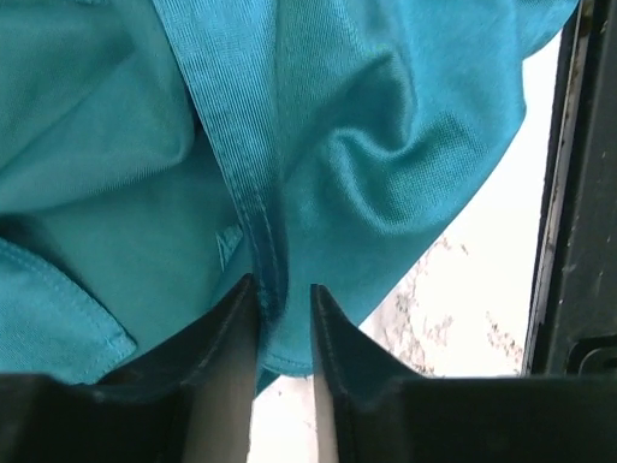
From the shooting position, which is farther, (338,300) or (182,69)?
(338,300)

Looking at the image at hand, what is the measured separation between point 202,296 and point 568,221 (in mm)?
166

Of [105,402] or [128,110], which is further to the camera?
[128,110]

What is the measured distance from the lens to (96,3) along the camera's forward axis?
15.5cm

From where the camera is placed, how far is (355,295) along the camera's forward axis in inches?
6.96

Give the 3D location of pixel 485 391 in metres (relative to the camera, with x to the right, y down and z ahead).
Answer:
(0.013, 0.011, 0.033)

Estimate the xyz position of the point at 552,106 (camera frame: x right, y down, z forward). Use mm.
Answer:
(100, -51, 194)

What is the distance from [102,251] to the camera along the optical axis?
7.27 inches

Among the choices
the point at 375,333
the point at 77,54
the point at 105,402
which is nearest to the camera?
the point at 105,402

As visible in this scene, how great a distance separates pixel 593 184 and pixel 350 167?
0.392ft

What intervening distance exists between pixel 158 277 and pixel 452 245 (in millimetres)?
128

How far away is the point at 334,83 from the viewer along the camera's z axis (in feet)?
0.487

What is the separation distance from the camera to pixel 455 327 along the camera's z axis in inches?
8.90

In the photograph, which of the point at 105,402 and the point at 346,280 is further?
the point at 346,280

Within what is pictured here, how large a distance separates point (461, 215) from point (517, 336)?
0.075 metres

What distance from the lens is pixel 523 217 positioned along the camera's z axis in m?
0.210

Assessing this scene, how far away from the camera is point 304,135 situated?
15.8 cm

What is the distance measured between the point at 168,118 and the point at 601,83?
6.77 inches

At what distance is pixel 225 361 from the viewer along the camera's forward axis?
98mm

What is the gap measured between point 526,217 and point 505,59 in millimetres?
77

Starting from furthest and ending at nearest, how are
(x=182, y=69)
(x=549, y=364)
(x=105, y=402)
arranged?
1. (x=549, y=364)
2. (x=182, y=69)
3. (x=105, y=402)

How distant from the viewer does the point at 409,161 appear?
16.6 cm

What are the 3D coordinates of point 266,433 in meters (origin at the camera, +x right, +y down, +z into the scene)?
(-0.021, 0.100, 0.232)
